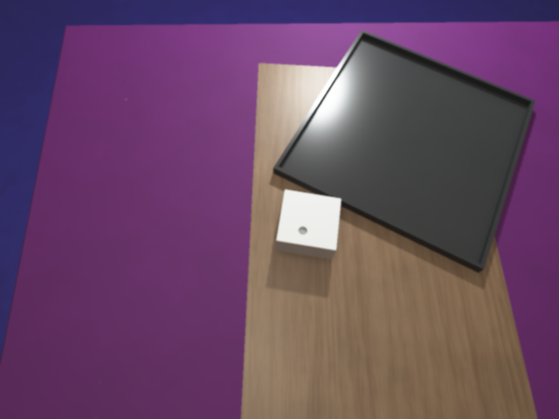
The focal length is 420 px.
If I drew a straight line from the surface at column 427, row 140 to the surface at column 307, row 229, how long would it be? 20.9 cm
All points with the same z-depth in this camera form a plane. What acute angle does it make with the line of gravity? 63°
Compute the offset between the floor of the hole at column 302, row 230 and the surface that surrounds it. 0.9 cm
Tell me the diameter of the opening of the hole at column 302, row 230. 1.0 cm
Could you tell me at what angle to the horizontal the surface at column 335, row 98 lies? 0°
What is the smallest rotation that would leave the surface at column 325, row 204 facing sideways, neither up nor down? 90°
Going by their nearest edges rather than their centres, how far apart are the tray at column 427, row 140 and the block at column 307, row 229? 0.7 cm
